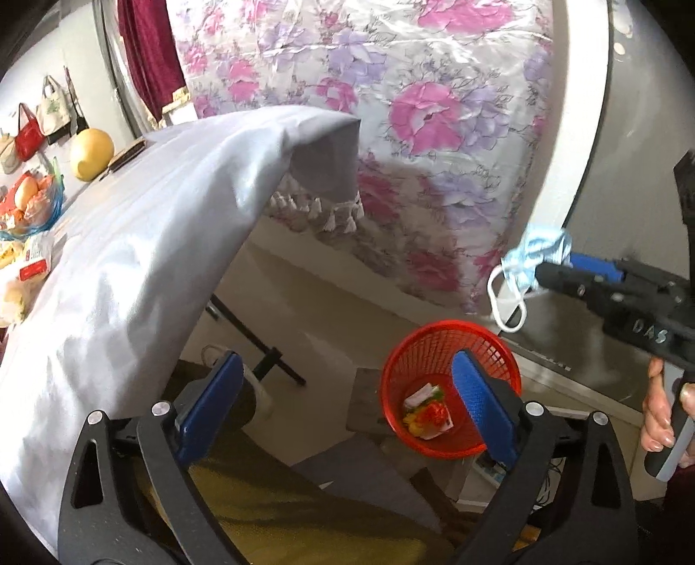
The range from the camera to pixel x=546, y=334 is 53.4 centimeters.
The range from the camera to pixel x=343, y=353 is 86.2 centimeters.
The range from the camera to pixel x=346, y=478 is 32.4 centimeters.
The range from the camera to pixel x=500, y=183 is 26.8 centimeters.
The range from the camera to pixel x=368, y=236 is 53.9 centimeters.
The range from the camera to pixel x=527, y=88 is 17.3 centimeters.
